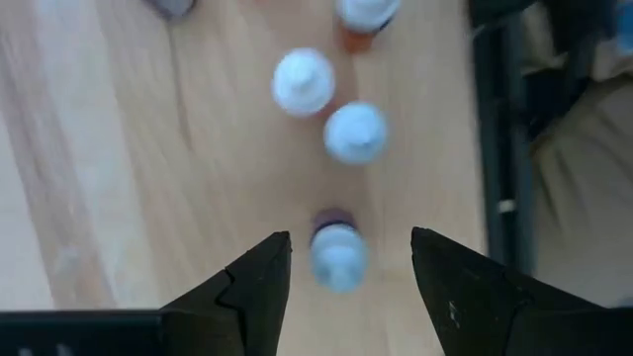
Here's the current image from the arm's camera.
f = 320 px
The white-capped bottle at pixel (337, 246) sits 18 mm from the gripper's fingertips.
